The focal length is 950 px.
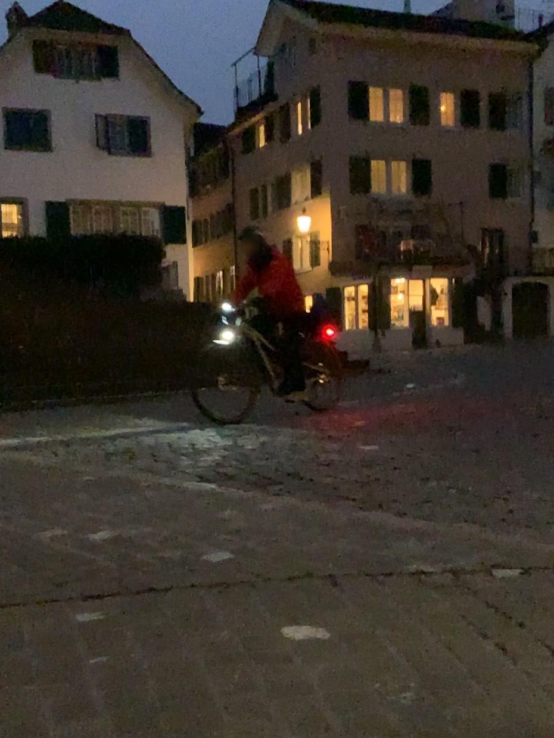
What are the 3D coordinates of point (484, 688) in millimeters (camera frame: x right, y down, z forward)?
(384, 593, 1746)

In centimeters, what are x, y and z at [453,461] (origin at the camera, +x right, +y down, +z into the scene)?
(89, 47, 480)

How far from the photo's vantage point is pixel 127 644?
210cm

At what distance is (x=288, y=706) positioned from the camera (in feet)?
5.50

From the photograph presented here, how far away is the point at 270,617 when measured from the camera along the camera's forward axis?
7.64 ft

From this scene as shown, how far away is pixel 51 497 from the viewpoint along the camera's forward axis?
4325 mm

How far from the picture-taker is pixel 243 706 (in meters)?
1.68

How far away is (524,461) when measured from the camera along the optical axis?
470 centimetres

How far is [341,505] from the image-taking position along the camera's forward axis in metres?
3.93

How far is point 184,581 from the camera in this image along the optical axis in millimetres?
2760

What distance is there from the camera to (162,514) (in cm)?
386
